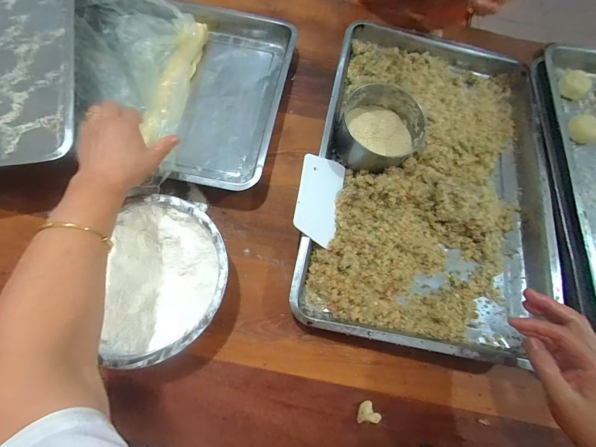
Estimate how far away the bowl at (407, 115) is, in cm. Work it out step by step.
Endpoints: (335, 131), (425, 131)
Actual span ≈ 15.8 cm
Span in pixels = 425 - 335 = 90 px
Focal length ≈ 280 px
Distance = focal length * actual span / span in pixels = 280 * 15.8 / 90 = 49.2 cm
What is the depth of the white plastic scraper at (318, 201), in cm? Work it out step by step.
Endpoints: (327, 158), (312, 240)
Actual span ≈ 13.5 cm
Span in pixels = sqrt((327 - 312)^2 + (240 - 158)^2) = 83 px
Distance = focal length * actual span / span in pixels = 280 * 13.5 / 83 = 45.5 cm
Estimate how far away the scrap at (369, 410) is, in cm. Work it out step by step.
Endpoints: (356, 416), (382, 416)
Actual span ≈ 3.6 cm
Span in pixels = 382 - 356 = 26 px
Distance = focal length * actual span / span in pixels = 280 * 3.6 / 26 = 38.8 cm
